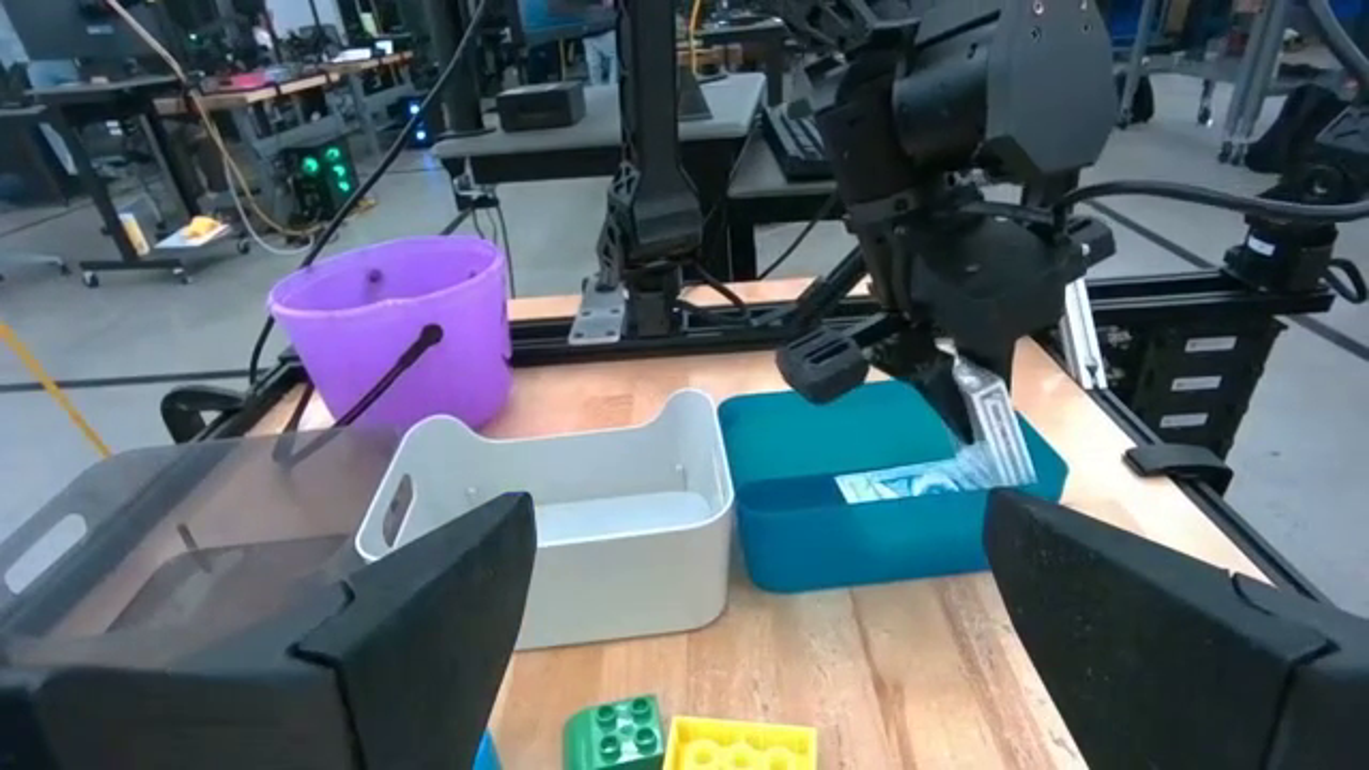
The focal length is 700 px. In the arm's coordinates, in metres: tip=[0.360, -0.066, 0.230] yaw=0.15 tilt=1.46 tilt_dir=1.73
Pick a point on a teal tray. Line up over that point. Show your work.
Teal tray: at (856, 537)
Spot straight below the gripper: below the picture
Gap right in the picture ≈ 0.070 m
Gap up in the picture ≈ 0.218 m
Picture right, in the arm's axes = (cos(yaw), sin(yaw)) = (cos(0.15), sin(0.15)) = (0.989, 0.149)
Picture up, in the arm's axes = (-sin(yaw), cos(yaw)) = (-0.149, 0.989)
Move = gap right · picture right + gap up · picture up = 0.070 · (0.989, 0.149) + 0.218 · (-0.149, 0.989) = (0.037, 0.226) m
New position = tip + move = (0.360, -0.066) + (0.037, 0.226) = (0.397, 0.160) m
Distance to move = √(0.037² + 0.226²) = 0.229 m
Lined up before the move (within 0.02 m)? 0.229 ≥ 0.02, so no
